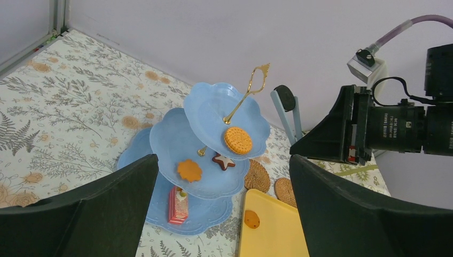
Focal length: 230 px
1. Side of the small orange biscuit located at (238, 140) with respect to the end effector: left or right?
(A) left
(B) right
B
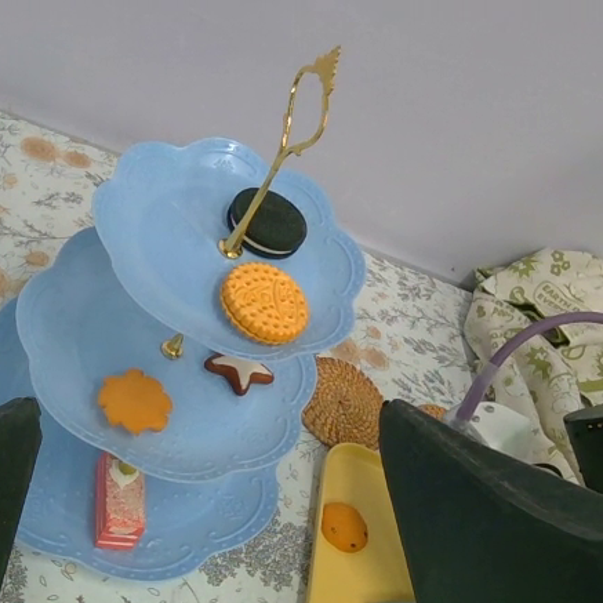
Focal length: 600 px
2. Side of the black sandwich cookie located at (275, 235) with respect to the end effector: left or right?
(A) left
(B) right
B
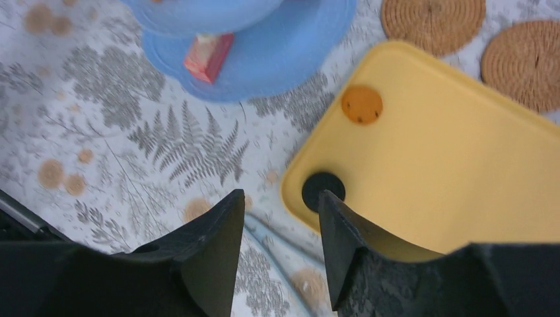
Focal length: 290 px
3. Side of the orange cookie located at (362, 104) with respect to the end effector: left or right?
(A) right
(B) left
A
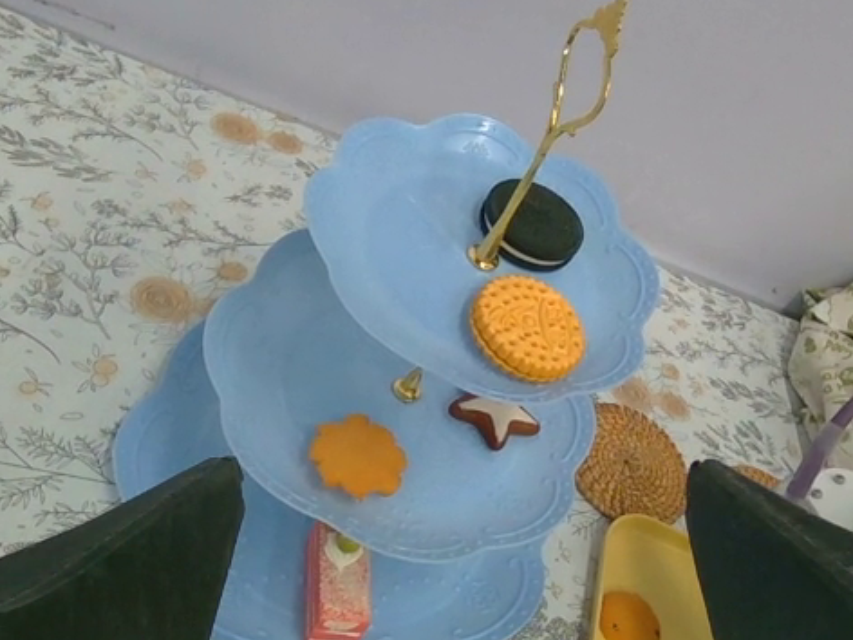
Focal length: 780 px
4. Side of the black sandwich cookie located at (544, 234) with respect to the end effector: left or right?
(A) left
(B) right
B
